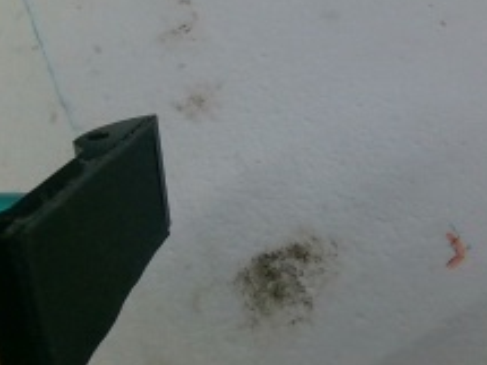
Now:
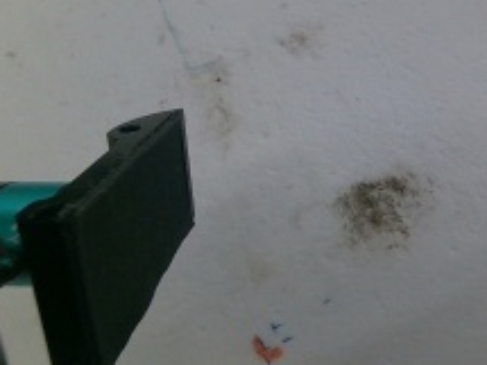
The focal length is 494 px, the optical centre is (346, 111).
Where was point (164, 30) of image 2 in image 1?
[56, 107]
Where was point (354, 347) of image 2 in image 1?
out of view
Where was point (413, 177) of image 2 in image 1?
[316, 242]
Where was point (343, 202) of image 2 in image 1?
[243, 278]
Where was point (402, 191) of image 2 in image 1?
[304, 258]
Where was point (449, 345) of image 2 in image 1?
out of view
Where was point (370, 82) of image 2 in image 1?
[271, 141]
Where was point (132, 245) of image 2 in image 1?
on the gripper
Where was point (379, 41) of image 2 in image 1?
[280, 95]
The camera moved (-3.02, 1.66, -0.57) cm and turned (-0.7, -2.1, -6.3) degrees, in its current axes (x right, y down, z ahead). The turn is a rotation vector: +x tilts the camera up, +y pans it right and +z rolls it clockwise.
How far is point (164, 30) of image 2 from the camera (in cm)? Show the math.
Match in image 1: (56, 107)
Lens distortion: small
Corrected for the turn = (56, 107) rotated by (0.7, 2.1, 6.3) degrees = (82, 71)
Parallax in x = 82 - 164 = -82 px
Pixels from centre = 82 - 346 = -264 px
Depth = (focal length * move right - pixels from centre * move ahead) / parallax = (494 * (-3.02) - (-264) * (-0.57)) / (-82) = (-1491.88 - 150.48) / (-82) = -1642.36 / (-82) = 20.0 cm
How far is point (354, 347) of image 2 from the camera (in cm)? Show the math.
Match in image 1: out of view, so can't triangulate
Depth by eye ≈ 13.6 cm
